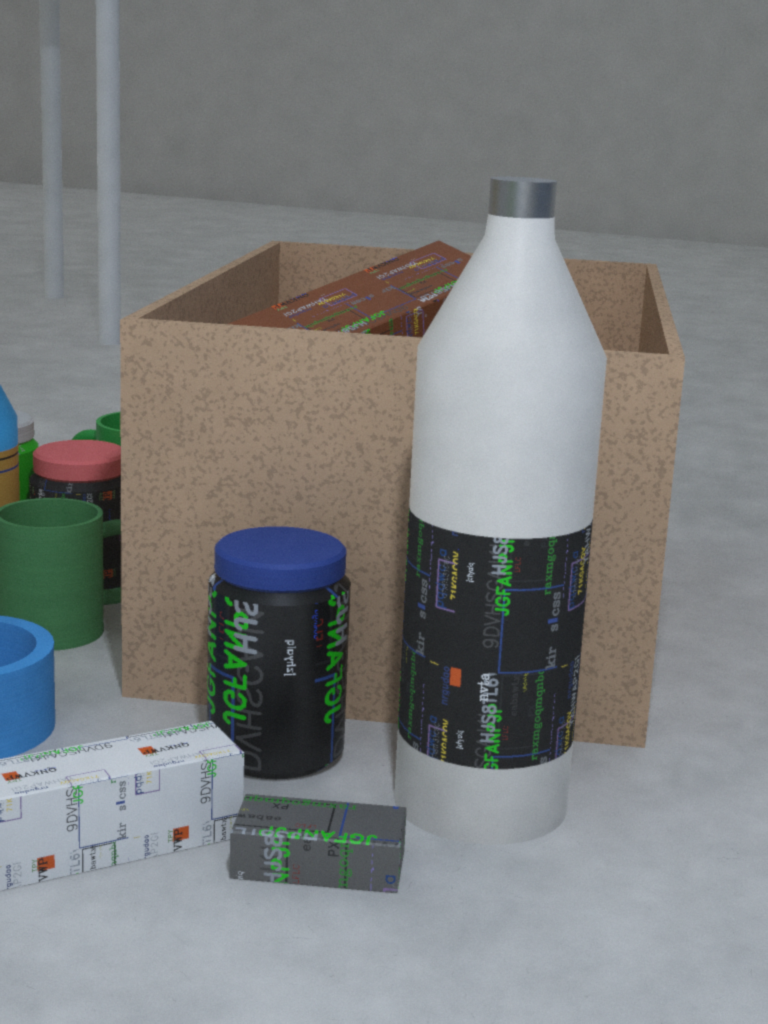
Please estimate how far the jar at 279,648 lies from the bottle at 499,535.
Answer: approximately 14.0 centimeters
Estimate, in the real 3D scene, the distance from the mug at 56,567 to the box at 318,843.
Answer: approximately 32.0 centimeters
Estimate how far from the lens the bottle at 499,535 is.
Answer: approximately 68.3 centimeters
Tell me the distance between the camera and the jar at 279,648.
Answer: approximately 75.6 centimeters
